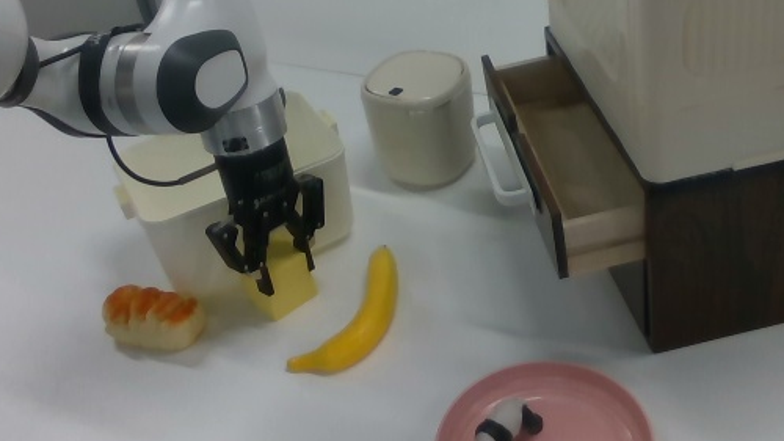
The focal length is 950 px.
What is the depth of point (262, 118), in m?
0.950
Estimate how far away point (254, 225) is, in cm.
100.8
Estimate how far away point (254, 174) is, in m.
0.970
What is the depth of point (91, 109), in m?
0.860
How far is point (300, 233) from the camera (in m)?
1.051
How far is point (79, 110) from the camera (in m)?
0.867
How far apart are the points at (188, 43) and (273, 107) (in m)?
0.136
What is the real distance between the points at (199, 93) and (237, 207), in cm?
18.6
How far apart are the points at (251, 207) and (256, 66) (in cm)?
15.7
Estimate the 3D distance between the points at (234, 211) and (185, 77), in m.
0.215
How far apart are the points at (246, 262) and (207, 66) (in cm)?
25.1
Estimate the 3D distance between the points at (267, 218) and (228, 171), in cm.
7.0
